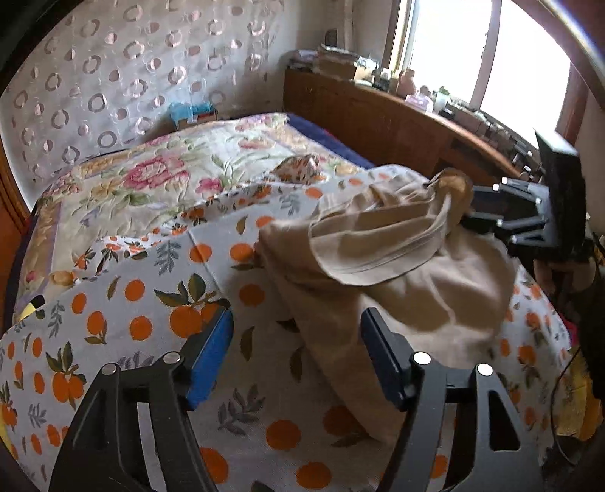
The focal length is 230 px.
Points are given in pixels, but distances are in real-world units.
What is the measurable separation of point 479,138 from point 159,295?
159.8cm

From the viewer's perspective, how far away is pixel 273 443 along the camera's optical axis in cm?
9.9

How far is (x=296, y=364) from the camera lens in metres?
0.134

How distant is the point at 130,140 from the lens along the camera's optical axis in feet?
4.042

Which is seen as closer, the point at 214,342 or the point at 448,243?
the point at 214,342

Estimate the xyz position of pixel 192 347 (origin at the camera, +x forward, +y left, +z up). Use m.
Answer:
(0.079, 0.040, -0.036)

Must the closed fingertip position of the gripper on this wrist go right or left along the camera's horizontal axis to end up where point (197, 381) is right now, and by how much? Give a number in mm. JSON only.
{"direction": "left", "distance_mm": 34}

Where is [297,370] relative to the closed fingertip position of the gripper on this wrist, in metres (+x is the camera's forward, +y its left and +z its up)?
(0.001, -0.001, -0.036)

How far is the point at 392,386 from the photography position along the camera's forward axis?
2.63 inches

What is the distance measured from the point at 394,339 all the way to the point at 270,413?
0.276 ft

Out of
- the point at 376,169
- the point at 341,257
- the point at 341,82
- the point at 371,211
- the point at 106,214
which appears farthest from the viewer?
the point at 341,82

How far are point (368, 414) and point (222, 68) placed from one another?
1.978m

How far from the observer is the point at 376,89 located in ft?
4.012

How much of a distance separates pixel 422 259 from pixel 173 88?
185.5cm

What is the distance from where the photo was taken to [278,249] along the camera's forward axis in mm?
159

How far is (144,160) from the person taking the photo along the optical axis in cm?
77.9

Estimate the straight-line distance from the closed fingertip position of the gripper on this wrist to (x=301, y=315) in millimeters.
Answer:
15

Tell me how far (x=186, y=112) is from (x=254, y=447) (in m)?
1.788

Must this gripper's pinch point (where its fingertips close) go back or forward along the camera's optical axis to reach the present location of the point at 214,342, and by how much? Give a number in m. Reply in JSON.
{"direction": "back", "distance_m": 0.042}

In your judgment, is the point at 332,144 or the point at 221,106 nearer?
the point at 332,144

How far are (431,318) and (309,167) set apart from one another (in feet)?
2.097

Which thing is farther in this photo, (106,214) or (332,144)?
(332,144)

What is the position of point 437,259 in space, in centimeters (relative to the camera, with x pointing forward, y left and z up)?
(16.1, -11.2, -0.4)

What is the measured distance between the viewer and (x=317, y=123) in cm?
161.0

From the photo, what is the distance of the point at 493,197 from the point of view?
18.9 centimetres

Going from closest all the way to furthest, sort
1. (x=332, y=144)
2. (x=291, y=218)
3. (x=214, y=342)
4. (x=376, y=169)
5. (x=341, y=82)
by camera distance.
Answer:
(x=214, y=342), (x=291, y=218), (x=376, y=169), (x=332, y=144), (x=341, y=82)

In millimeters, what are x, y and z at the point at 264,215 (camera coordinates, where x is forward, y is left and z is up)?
(220, 31, 37)
